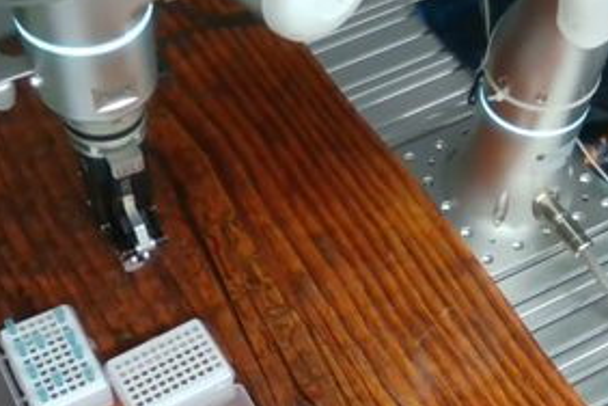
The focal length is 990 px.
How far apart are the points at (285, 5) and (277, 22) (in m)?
0.019
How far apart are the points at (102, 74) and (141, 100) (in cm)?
5.1
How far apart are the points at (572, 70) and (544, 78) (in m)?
0.029
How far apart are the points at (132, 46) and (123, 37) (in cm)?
1.3
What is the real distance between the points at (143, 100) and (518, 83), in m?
0.460
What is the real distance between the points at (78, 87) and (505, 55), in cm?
50.6
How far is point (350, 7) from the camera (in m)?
0.696
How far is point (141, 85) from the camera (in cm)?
76.7
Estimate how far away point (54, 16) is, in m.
0.681
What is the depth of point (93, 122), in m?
0.771
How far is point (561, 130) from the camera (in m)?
1.108
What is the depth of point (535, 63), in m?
1.026
